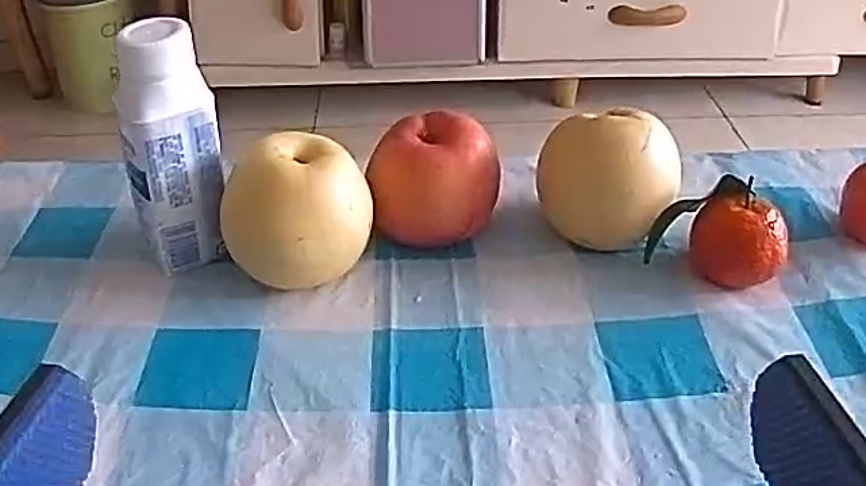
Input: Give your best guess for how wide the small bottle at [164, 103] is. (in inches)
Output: about 1.9 in
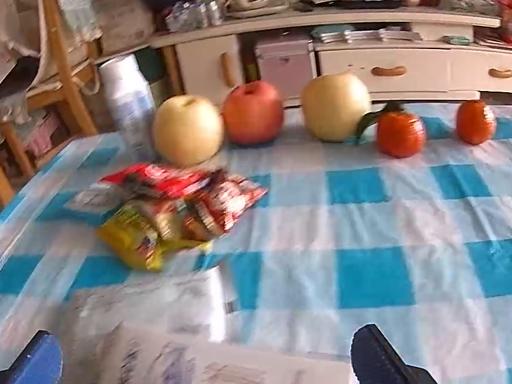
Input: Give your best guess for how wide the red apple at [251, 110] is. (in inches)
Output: about 2.8 in
